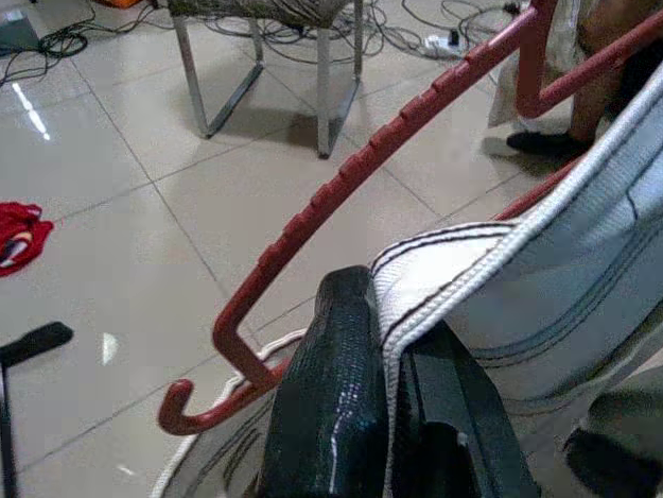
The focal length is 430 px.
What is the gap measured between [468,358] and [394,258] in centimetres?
2.5

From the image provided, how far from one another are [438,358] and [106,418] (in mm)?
887

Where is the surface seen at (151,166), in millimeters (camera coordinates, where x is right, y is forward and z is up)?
(-494, 1173, 227)

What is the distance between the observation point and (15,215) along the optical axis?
100.4 cm

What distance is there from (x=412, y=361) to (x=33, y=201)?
1284 millimetres

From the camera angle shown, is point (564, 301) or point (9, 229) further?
point (9, 229)

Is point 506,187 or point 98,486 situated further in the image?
point 506,187

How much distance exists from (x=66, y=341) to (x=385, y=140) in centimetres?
92.4

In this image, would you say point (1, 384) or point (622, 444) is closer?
point (622, 444)

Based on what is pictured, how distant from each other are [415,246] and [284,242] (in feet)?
0.281

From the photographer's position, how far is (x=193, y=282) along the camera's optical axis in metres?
0.954

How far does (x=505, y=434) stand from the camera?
60mm

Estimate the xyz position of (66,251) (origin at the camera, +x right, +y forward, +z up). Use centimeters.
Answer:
(-61.8, 99.6, -0.5)

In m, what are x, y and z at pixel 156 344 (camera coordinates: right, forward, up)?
(-0.354, 0.867, -0.194)

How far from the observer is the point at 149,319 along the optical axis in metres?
0.901

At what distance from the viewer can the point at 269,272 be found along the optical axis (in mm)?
165

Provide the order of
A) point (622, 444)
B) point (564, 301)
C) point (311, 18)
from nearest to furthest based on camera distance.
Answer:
point (564, 301), point (622, 444), point (311, 18)

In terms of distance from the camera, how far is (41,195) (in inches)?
43.19

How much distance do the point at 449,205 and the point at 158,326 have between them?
765mm

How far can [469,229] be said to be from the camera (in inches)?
3.03

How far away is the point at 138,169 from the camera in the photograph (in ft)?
3.815

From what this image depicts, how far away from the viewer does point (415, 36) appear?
1657 millimetres

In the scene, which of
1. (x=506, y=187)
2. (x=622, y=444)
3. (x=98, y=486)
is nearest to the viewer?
(x=622, y=444)
